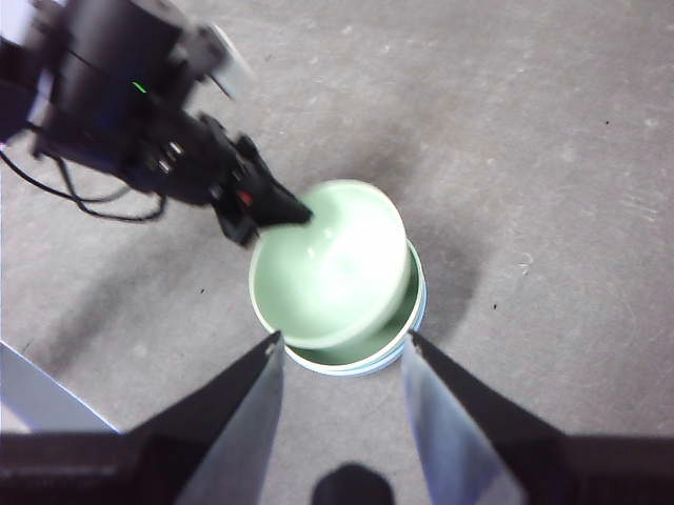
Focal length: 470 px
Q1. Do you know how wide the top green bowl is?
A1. about 127 millimetres

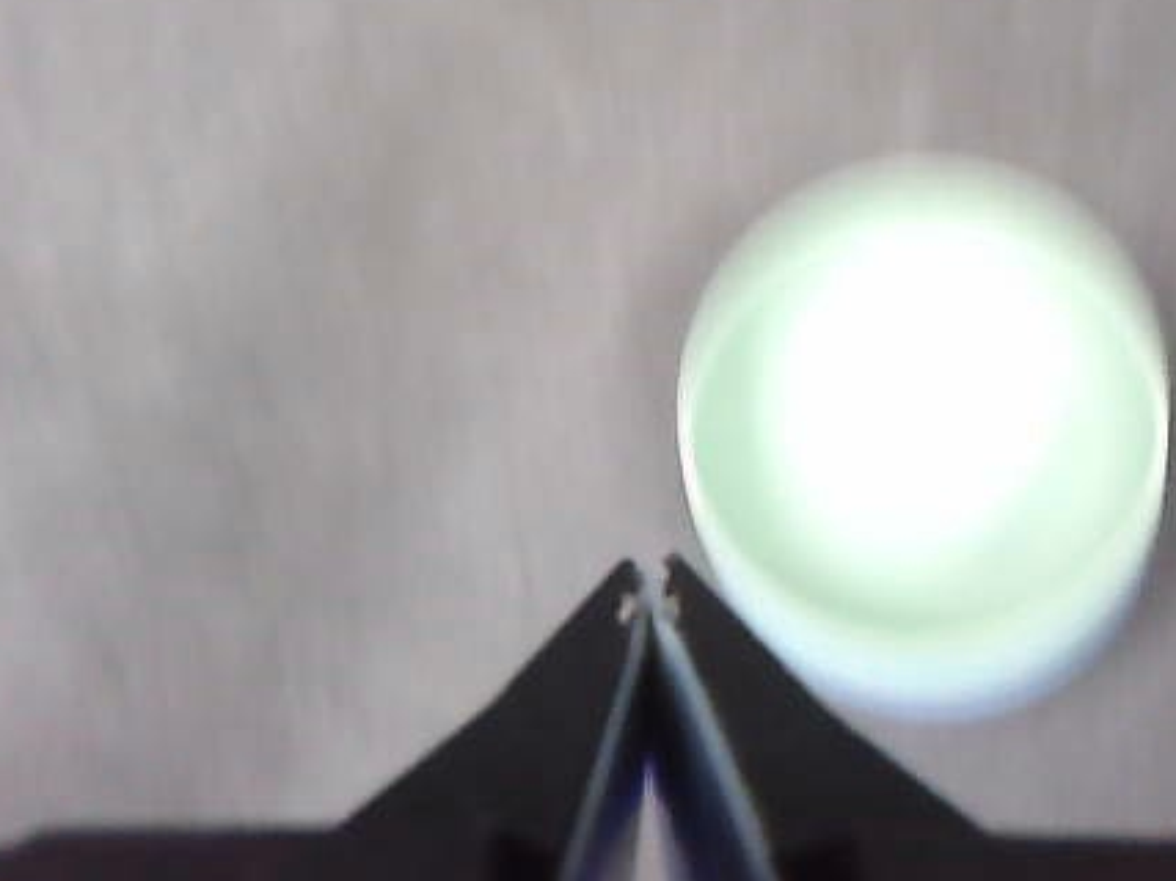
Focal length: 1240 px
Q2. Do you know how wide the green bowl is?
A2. about 139 millimetres

